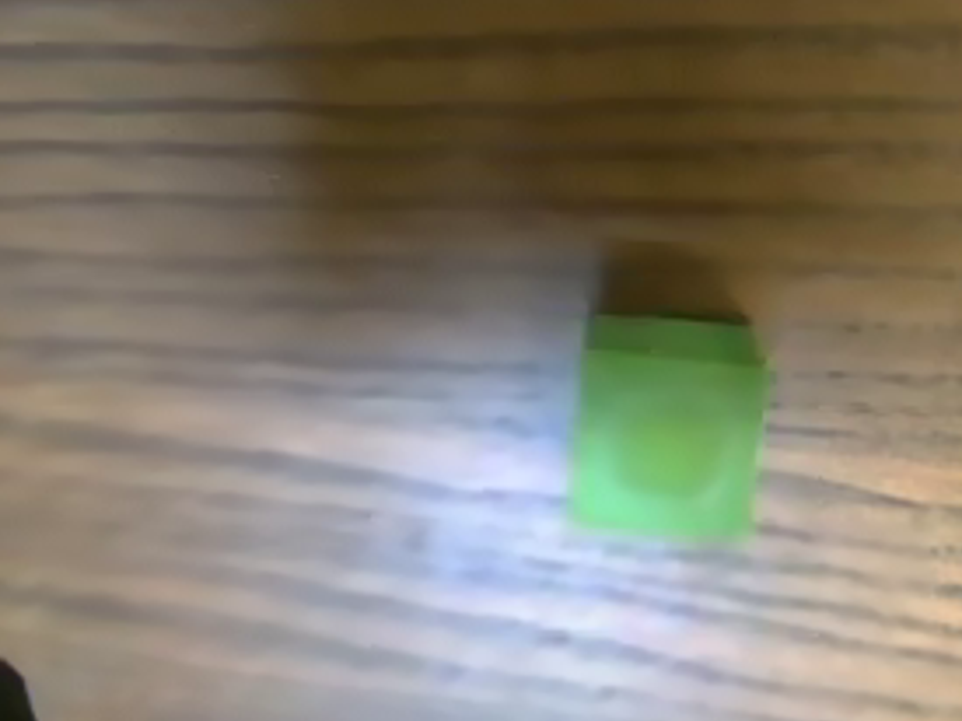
* **the green cube breadth (inches):** 1
